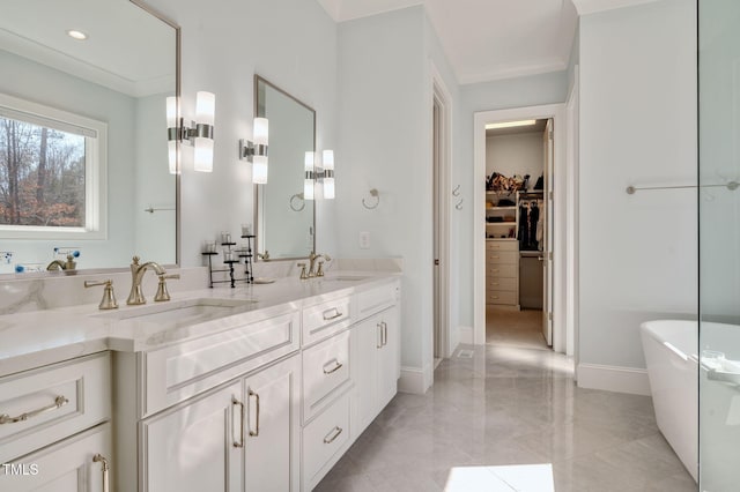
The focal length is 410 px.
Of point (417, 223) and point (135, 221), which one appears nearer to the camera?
point (135, 221)

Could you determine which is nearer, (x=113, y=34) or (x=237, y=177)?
(x=113, y=34)

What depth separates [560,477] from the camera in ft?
6.27

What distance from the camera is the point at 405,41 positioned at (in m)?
3.00

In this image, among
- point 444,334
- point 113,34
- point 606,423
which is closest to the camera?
point 113,34

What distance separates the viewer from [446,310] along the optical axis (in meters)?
3.86

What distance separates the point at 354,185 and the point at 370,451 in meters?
1.85

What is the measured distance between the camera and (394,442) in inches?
87.3

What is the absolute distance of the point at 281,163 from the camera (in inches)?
96.9

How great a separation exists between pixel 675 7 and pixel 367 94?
2287 millimetres

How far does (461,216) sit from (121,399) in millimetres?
3872

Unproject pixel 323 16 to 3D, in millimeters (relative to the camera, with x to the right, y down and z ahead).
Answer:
(-342, -1678, 2980)

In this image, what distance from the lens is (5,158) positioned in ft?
3.85

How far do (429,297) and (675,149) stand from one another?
6.76ft

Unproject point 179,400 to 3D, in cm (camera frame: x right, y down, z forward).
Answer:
(-48, 39, 103)

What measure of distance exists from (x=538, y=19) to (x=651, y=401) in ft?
10.0

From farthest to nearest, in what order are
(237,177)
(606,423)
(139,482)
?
1. (606,423)
2. (237,177)
3. (139,482)

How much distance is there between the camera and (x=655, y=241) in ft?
9.72

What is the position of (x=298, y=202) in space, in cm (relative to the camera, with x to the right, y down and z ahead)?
(-46, -28, 264)

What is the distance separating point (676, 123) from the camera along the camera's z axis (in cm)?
292

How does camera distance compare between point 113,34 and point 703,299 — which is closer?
point 703,299

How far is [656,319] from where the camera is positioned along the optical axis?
2.97 m

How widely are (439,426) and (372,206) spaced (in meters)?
1.58
